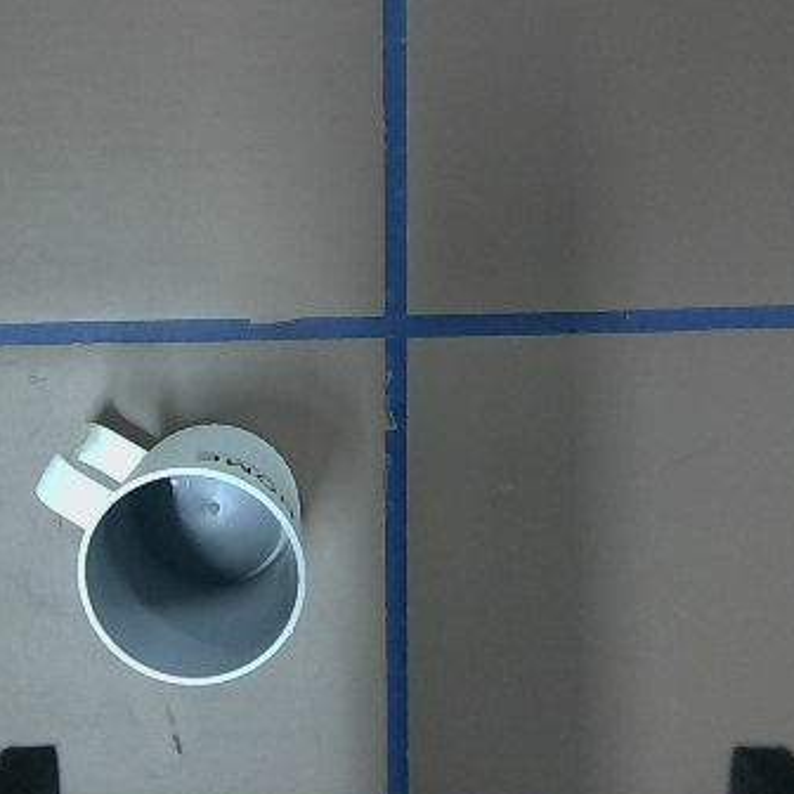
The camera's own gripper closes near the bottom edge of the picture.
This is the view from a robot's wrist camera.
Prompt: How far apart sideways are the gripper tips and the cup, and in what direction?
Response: About 6.4 cm left.

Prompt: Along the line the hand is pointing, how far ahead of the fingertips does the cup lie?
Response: 32.9 cm ahead.

